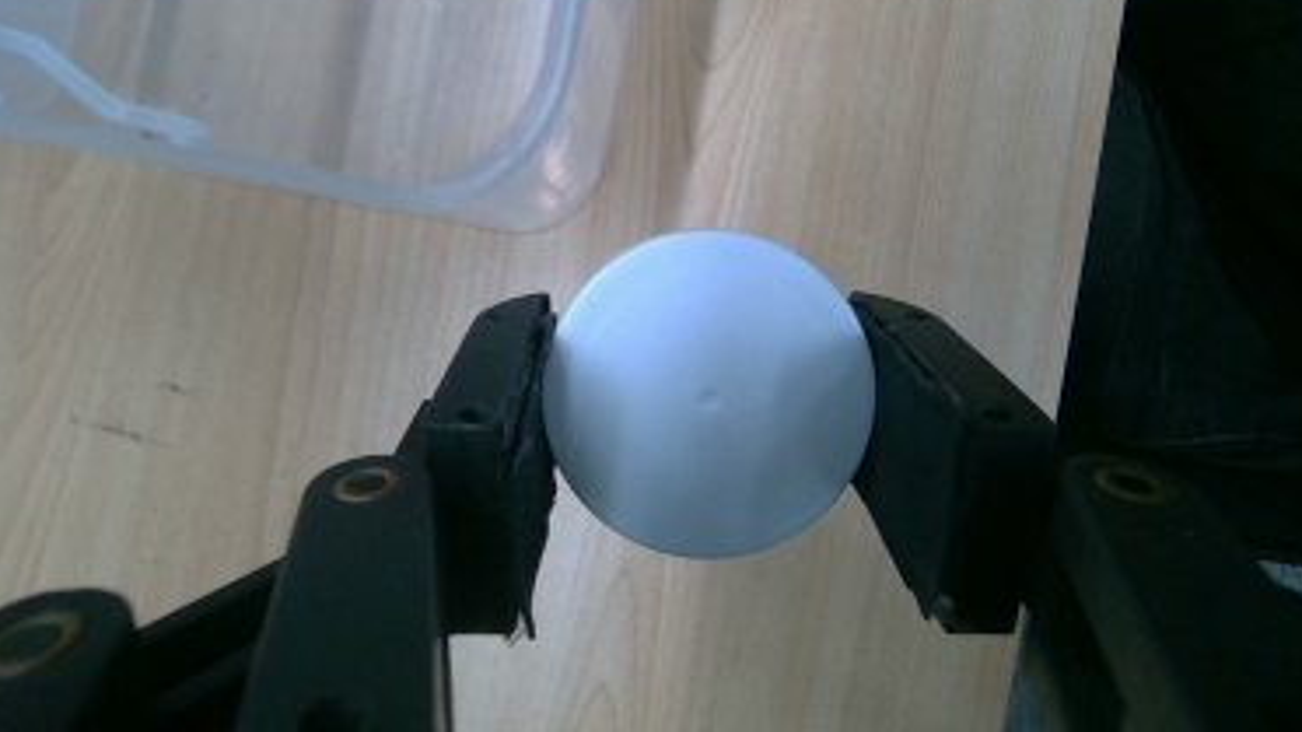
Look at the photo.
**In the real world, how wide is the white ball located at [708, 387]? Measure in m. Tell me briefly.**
0.038 m

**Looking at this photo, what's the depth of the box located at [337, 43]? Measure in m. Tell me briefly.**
Close to 0.266 m.

